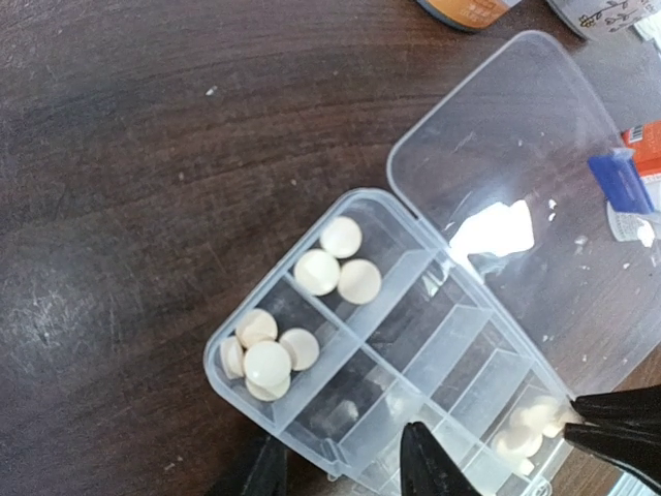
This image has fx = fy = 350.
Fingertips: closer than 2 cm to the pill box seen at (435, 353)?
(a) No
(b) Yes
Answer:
(a) No
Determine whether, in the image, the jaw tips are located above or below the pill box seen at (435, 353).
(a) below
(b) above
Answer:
(a) below
